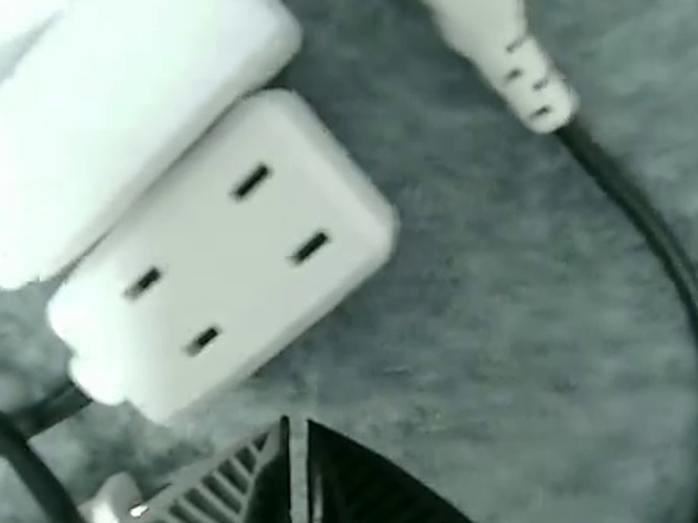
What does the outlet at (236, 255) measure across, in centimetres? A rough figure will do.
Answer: 3 centimetres
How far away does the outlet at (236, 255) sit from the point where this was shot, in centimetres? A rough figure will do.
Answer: 9 centimetres
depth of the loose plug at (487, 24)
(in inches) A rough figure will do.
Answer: 4 inches
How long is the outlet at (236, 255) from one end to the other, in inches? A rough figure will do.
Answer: 2 inches
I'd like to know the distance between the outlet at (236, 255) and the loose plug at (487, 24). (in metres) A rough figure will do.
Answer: 0.04 metres
